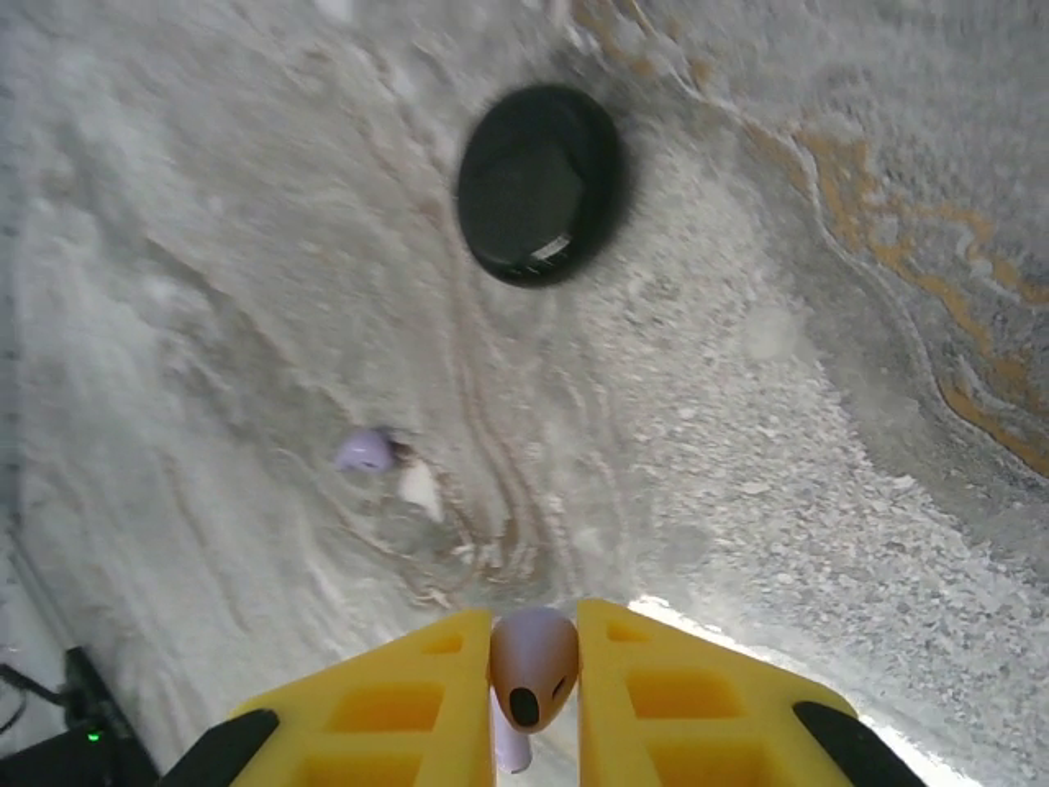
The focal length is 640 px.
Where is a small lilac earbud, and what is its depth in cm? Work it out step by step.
Pixel: (366, 451)
Edges: (365, 430), (365, 471)
Size in the image = 471 − 430 = 41 px
Actual size ≈ 1.4 cm
Distance from the camera = focal length × actual size / size in the image = 640 × 1.4 / 41 = 21.9 cm
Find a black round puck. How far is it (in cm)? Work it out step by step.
Pixel: (541, 171)
Edges: (519, 285), (559, 86)
Size in the image = √((559 − 519)² + (285 − 86)²) = 203 px
Actual size ≈ 4.7 cm
Distance from the camera = focal length × actual size / size in the image = 640 × 4.7 / 203 = 14.8 cm
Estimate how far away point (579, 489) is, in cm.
17.5
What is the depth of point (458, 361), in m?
0.20
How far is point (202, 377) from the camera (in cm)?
32.0
